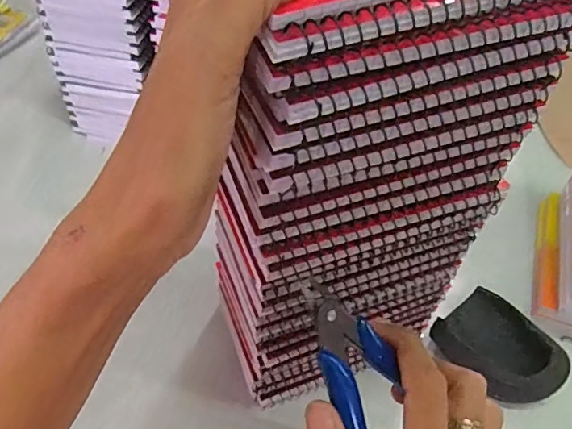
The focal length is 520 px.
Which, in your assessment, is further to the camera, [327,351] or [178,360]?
[178,360]

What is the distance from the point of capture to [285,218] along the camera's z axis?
22.5 cm

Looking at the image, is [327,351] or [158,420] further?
[158,420]

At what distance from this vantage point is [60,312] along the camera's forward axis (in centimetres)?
17.6

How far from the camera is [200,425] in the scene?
360mm

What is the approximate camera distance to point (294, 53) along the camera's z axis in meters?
0.172

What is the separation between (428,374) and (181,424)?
0.198 meters

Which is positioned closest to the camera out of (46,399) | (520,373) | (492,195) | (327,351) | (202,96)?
(202,96)

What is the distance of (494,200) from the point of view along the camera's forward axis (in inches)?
10.31

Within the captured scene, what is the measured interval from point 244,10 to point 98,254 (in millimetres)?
89

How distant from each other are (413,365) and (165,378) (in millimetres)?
212

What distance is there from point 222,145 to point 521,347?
296 mm

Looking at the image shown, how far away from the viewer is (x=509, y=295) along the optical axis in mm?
430

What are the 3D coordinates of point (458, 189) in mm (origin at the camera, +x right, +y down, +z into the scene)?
(84, -12, 252)

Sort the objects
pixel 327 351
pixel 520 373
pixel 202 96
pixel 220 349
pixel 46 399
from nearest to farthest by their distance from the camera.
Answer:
pixel 202 96, pixel 46 399, pixel 327 351, pixel 520 373, pixel 220 349

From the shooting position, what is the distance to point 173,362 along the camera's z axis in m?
0.390

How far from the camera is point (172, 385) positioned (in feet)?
1.243

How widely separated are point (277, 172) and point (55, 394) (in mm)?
115

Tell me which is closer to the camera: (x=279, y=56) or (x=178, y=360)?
(x=279, y=56)

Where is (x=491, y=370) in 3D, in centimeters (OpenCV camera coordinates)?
(14.4, 10.9, 36.5)

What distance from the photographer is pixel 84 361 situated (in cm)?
19.3

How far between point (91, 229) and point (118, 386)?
245mm

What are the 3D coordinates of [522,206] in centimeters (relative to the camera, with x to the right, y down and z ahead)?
(22.3, -0.7, 49.1)
